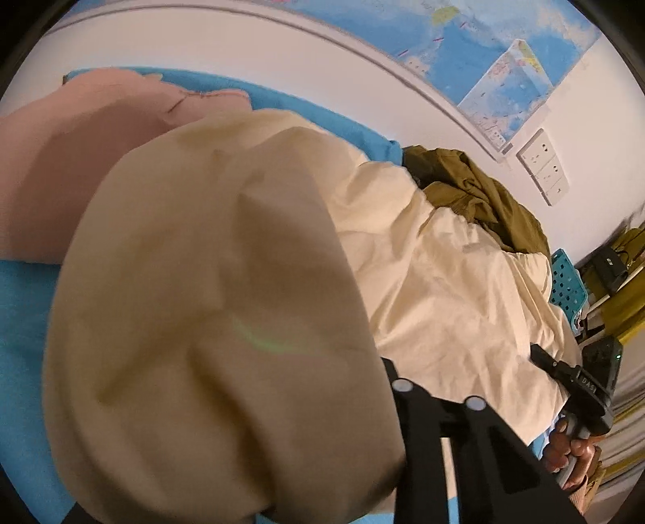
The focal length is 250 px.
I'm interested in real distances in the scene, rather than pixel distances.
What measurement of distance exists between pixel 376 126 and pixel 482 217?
0.204m

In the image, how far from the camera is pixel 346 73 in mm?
243

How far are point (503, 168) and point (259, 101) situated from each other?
1.479 ft

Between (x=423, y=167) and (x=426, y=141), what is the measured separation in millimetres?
64

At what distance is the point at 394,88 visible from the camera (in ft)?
0.849

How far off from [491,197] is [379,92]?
8.69 inches

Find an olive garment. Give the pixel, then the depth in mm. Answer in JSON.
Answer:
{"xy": [476, 193], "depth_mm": 282}

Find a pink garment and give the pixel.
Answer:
(81, 161)

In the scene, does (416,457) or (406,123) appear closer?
(416,457)

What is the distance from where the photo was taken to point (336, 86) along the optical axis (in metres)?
0.260

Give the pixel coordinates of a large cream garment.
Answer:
(443, 290)

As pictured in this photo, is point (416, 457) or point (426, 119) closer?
point (416, 457)

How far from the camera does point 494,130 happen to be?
0.291m

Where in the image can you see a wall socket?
(541, 162)

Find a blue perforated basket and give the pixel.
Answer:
(566,282)

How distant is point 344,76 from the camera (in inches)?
9.71

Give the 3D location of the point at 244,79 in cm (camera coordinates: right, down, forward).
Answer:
(-9.9, -25.8, 23.5)

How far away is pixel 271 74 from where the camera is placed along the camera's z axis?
23.6 cm

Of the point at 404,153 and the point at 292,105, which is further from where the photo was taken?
the point at 404,153

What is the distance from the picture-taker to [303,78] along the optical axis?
24.7 centimetres

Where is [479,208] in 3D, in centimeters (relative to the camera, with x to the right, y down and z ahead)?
(22.5, -9.7, 28.7)

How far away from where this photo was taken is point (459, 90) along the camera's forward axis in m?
0.246
